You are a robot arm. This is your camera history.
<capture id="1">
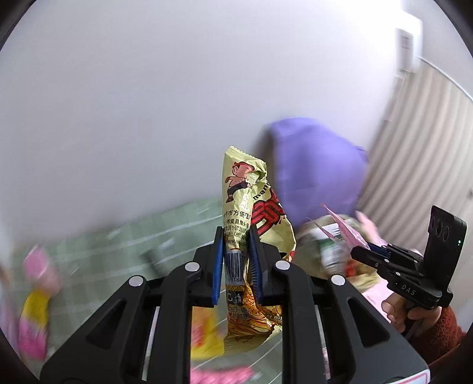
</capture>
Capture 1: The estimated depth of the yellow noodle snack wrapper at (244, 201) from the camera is 4.2 inches.
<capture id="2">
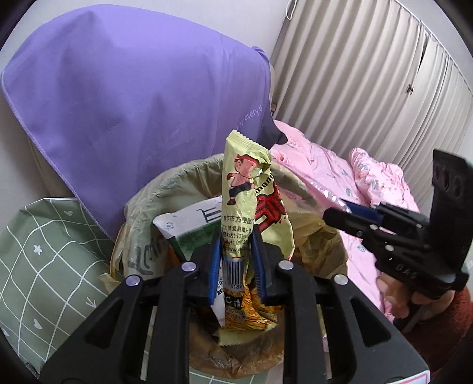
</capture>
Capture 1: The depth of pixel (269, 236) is 5.3 inches.
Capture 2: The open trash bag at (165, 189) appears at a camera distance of 6.5 inches.
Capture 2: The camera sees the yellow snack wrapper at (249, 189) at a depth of 4.3 inches.
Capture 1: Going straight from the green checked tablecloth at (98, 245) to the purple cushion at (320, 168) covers 20.7 inches.
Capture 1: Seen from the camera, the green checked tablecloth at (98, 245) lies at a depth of 10.1 inches.
